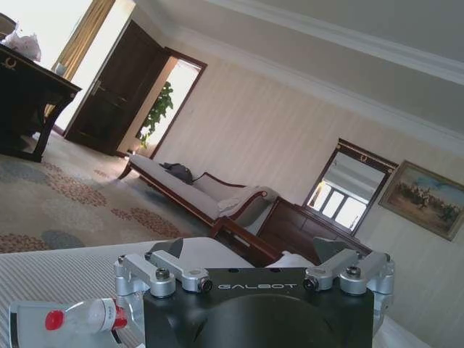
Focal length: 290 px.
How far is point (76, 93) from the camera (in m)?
2.589
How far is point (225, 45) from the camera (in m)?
4.233
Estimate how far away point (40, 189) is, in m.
2.167
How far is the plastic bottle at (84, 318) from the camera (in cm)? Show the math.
Real span ≈ 5.9 cm
Endpoints: (81, 302), (87, 333)
Apparent span = √((87 − 81)² + (333 − 302)²) = 32 px
Distance = focal length × real span ÷ apparent span = 290 × 5.9 ÷ 32 = 53.5 cm
